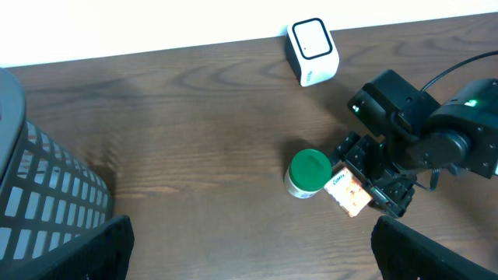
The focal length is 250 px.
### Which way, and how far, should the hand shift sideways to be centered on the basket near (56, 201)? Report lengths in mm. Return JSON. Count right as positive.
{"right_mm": -224}

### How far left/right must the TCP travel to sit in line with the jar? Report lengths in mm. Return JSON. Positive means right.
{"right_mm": 93}

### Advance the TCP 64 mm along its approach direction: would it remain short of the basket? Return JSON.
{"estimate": true}

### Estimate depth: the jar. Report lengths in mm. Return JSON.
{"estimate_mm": 405}

